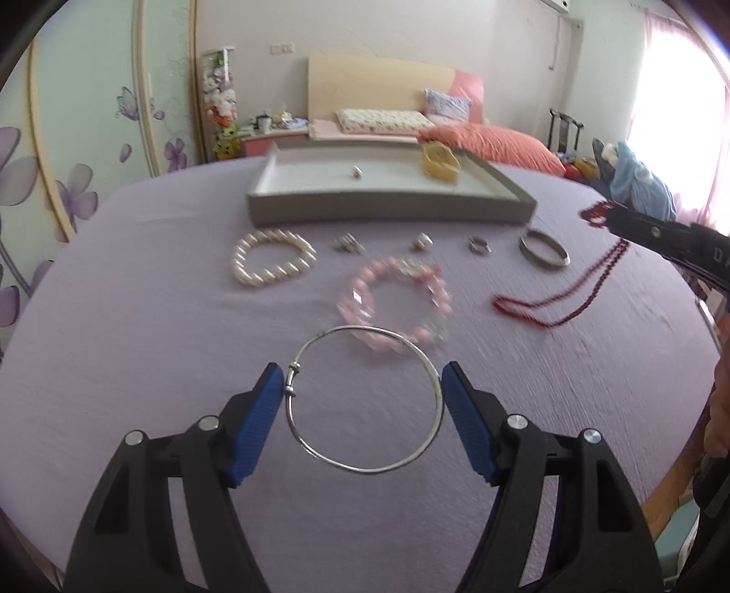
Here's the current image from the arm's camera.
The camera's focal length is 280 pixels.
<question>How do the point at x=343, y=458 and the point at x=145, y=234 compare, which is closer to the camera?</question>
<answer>point at x=343, y=458</answer>
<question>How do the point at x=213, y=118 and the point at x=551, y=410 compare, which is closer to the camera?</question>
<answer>point at x=551, y=410</answer>
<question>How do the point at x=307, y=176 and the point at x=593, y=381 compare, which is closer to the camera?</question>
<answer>point at x=593, y=381</answer>
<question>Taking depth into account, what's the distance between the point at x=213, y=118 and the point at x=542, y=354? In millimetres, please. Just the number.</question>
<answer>2225</answer>
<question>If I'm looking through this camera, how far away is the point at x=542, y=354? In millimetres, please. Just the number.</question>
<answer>169</answer>
